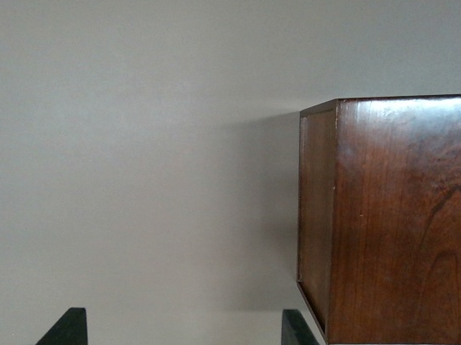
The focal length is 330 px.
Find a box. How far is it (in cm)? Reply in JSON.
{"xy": [399, 224], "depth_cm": 43.7}
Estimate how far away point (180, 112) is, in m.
0.636
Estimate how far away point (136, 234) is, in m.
0.687
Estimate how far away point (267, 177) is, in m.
0.649
